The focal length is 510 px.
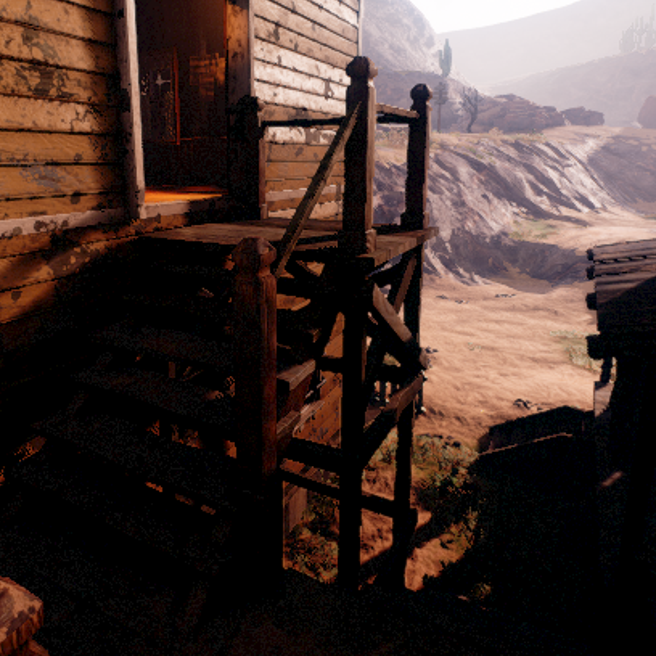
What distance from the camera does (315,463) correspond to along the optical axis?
3730 mm

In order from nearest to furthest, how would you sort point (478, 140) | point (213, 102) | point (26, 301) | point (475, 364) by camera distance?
point (26, 301) → point (213, 102) → point (475, 364) → point (478, 140)

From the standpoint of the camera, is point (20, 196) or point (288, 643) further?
point (20, 196)

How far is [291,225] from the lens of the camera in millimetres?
2520

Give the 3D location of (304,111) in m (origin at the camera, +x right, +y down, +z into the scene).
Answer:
(-0.30, -2.75, 6.23)

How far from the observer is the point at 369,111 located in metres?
3.00

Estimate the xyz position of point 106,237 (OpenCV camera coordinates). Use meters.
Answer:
(-1.70, -0.70, 3.73)

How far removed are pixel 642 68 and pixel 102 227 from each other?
278 feet

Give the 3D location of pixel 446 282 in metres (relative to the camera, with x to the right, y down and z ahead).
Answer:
(5.09, -2.16, 23.32)

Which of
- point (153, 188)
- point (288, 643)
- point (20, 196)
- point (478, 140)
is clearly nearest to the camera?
point (288, 643)

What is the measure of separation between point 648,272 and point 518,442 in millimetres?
3966

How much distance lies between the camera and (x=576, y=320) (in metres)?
18.5

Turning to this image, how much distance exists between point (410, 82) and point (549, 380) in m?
48.8

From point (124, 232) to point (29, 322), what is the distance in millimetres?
1017

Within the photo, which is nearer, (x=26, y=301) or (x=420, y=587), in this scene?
(x=26, y=301)

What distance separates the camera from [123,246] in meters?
3.91

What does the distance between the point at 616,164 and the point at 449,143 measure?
53.7 ft

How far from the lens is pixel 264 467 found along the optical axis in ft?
8.10

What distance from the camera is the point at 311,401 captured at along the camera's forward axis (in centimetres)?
782

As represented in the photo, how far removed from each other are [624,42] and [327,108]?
9020 cm

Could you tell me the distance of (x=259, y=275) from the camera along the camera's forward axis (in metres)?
2.19

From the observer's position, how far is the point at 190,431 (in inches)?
203
